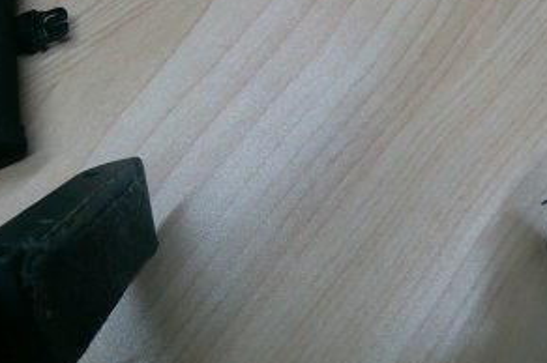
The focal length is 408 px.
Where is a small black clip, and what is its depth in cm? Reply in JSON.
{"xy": [41, 29], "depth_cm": 11.5}
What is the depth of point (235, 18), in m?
0.12
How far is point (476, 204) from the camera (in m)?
0.10
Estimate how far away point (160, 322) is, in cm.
8.8
